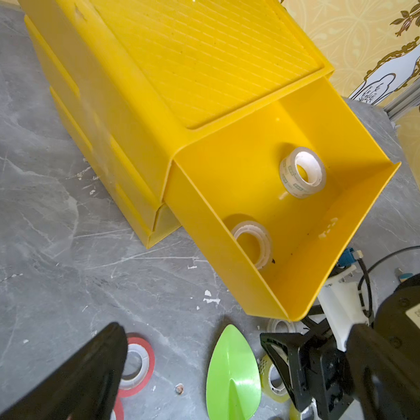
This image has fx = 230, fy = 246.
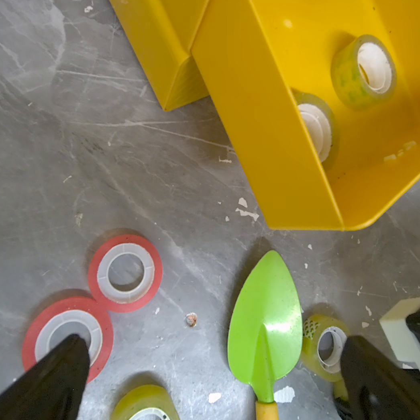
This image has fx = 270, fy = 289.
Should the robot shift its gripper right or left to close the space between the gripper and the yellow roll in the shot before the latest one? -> Right
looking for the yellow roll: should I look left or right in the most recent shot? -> Right
